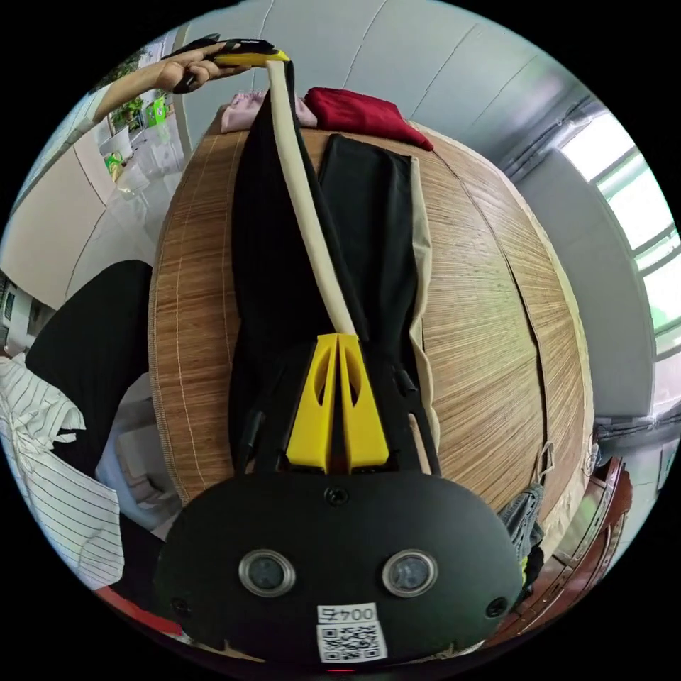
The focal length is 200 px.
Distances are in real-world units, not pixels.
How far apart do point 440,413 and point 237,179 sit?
20.44 inches

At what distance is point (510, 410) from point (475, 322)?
0.210 m

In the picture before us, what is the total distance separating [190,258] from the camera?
0.705ft

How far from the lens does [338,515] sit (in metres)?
0.041

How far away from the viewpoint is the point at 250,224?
0.761 feet

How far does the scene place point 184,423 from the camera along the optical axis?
0.181 m

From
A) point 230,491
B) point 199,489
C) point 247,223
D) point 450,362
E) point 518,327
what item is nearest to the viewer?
point 230,491

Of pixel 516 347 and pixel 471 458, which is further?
pixel 516 347

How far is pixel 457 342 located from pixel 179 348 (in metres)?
0.411

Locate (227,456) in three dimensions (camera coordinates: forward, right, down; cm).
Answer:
(18.7, -13.4, 13.1)

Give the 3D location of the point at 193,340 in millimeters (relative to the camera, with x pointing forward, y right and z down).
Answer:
(202, -182, -5)

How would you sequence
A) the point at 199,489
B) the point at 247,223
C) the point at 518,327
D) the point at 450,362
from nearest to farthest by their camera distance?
the point at 199,489, the point at 247,223, the point at 450,362, the point at 518,327

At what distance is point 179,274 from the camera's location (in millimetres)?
208

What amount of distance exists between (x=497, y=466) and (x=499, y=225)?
2.244ft

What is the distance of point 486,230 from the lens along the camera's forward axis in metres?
0.409

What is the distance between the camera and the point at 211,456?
0.597 feet

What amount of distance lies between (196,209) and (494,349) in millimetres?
606

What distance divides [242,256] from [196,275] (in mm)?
70

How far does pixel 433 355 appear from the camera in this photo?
28.5cm

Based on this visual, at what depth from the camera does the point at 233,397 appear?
19.8cm

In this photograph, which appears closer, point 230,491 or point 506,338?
point 230,491

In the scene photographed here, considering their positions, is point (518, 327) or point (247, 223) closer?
point (247, 223)

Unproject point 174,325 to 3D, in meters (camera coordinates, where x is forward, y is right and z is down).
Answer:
(0.198, -0.212, -0.025)
